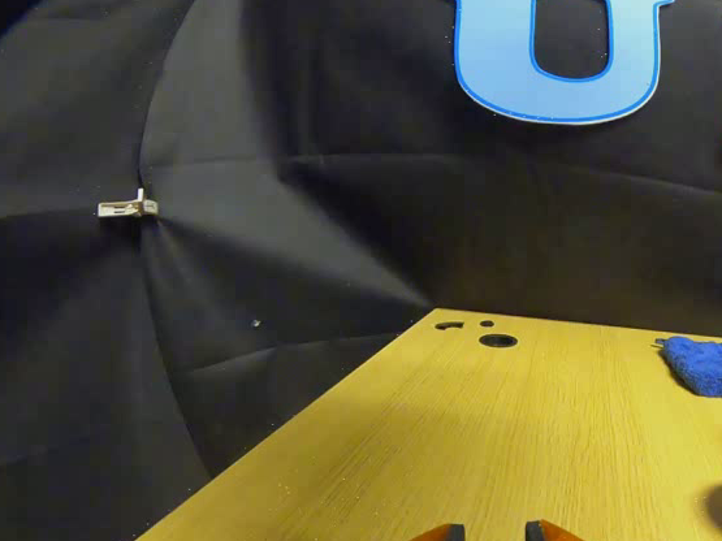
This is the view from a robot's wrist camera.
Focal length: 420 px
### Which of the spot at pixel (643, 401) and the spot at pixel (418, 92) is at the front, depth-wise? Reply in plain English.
It's the spot at pixel (643, 401).

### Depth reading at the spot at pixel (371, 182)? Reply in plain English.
Depth: 66.4 cm.

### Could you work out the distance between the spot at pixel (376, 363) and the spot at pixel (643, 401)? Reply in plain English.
~32.9 cm

